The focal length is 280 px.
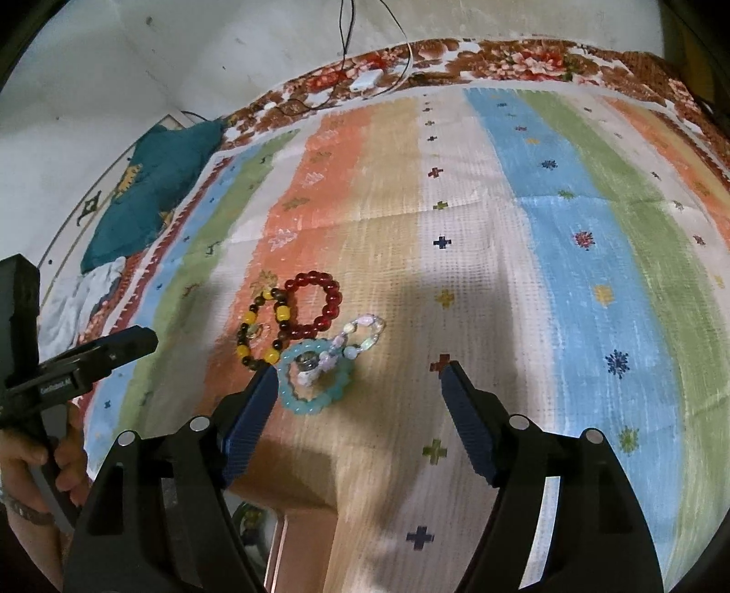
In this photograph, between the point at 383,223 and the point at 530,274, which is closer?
the point at 530,274

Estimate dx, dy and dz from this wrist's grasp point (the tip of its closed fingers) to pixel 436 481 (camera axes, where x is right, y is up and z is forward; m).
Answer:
(0.043, -0.075, 0.011)

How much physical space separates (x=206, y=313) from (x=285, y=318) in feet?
0.452

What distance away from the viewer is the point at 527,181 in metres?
0.250

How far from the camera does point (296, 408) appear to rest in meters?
0.201

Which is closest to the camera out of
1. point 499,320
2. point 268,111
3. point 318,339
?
point 499,320

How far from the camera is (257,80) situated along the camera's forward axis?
0.765 m

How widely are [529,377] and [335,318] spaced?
0.526 feet

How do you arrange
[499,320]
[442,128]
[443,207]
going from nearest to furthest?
[499,320]
[443,207]
[442,128]

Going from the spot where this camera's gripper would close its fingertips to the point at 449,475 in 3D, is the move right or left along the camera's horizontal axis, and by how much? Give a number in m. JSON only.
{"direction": "right", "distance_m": 0.050}

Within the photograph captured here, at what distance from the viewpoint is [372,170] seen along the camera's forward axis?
35.6 centimetres

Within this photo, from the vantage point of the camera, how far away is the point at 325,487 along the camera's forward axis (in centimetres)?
16.1

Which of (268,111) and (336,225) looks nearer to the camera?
(336,225)

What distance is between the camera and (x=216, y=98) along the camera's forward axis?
819 millimetres

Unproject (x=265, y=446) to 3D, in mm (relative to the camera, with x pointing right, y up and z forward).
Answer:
(-78, -117, 191)

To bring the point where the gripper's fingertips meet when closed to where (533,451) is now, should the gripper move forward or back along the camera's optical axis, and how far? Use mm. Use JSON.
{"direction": "back", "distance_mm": 72}

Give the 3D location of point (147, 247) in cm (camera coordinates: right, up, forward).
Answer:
(-53.5, 12.7, 53.2)

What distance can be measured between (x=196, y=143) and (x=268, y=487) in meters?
0.966

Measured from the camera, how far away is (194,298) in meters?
0.334

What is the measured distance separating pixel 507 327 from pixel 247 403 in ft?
0.566

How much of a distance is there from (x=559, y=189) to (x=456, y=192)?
0.388ft

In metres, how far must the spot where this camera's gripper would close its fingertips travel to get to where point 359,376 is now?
0.076

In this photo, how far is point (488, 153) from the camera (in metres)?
0.300

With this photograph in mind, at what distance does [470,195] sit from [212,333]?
319 millimetres

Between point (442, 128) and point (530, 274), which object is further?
point (442, 128)

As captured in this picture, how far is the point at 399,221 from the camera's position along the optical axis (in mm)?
280

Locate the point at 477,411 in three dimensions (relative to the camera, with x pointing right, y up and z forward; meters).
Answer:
(0.036, -0.036, 0.079)
